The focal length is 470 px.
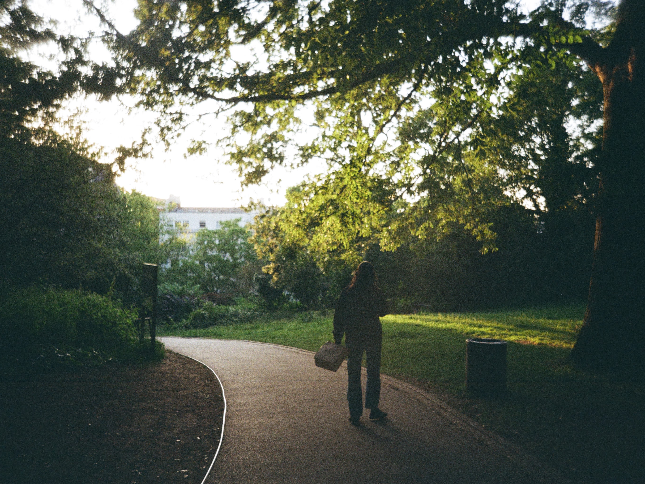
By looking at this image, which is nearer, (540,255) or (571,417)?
(571,417)

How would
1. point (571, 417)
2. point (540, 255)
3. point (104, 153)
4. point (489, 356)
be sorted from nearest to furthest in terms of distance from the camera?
1. point (571, 417)
2. point (489, 356)
3. point (104, 153)
4. point (540, 255)

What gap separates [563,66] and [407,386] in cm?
886

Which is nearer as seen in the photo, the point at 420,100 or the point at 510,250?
the point at 420,100

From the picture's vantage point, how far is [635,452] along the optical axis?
4481 millimetres

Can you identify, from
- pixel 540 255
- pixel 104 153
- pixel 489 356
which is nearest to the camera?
pixel 489 356

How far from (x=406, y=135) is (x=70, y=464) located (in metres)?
10.6

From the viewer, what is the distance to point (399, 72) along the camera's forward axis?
701 centimetres

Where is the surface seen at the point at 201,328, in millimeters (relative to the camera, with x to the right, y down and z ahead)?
(-6482, 4620, 25314)

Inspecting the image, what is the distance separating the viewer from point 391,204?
41.0 feet

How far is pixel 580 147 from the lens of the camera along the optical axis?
15101 millimetres

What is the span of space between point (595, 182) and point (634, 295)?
2252mm

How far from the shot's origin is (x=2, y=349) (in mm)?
7365

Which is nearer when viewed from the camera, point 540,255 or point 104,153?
point 104,153

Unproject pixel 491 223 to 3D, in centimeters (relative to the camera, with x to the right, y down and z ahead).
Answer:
(493, -53, 1361)

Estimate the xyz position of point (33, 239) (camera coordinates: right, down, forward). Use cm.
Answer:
(-771, -7, 1267)

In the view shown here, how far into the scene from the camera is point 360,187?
10988 millimetres

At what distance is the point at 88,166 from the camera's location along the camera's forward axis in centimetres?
1265

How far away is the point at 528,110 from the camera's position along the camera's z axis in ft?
37.6

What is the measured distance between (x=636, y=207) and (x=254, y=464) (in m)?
6.95

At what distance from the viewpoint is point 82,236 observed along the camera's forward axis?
1495 centimetres

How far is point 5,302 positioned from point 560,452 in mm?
8991

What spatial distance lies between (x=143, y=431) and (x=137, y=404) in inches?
43.1
